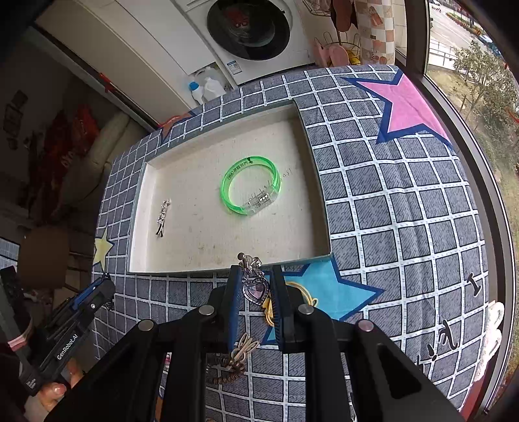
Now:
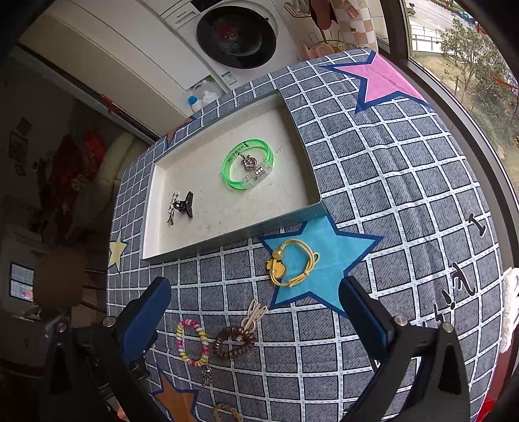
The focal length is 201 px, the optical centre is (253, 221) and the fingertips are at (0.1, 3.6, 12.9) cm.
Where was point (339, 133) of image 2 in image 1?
[356, 166]
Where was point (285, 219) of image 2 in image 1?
[288, 263]
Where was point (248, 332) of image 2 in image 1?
[238, 363]
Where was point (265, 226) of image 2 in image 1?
[263, 266]
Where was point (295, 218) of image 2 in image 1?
[298, 262]
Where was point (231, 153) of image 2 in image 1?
[232, 168]
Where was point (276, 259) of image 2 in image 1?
[272, 300]
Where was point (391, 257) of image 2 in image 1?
[387, 311]
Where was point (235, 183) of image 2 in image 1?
[235, 207]
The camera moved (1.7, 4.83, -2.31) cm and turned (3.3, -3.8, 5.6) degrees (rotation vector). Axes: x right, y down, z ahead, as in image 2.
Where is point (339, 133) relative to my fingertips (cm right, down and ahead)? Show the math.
In image 1: (356, 166)
Lens distortion: too large to triangulate
Estimated depth ≈ 22.4 cm
Right of the camera ≈ 11.1 cm
Down from the camera ≈ -11.3 cm
Offset = (right, down, depth) - fingertips = (11.1, -11.3, 22.4) - (0.1, 3.6, 12.9) = (11.0, -14.9, 9.5) cm
Would the fingertips close on that exact spot? no
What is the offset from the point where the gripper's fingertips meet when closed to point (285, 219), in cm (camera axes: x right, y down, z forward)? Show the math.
In image 1: (288, 263)
Lens distortion: small
Without the rotation = (288, 263) rotated by (-3.3, 3.8, -5.6) degrees = (307, 272)
Parallax in y = 272 - 219 = 53 px
Pixels from centre = 272 - 221 = 51 px
Depth = (focal length × move down - pixels from centre × move ahead) / parallax = (201 × 4.83 - 51 × (-2.31)) / 53 = (970.83 - (-117.81)) / 53 = 1088.64 / 53 = 20.5 cm
Right of the camera = (x - centre x) × depth / focal length = (285 - 253) × 20.5 / 201 = 3.3 cm
Down from the camera = (y - centre y) × depth / focal length = (219 - 221) × 20.5 / 201 = -0.2 cm
Offset = (right, down, depth) - fingertips = (3.3, -0.2, 20.5) - (0.1, 3.6, 12.9) = (3.2, -3.8, 7.6) cm
Would the fingertips close on that exact spot? no
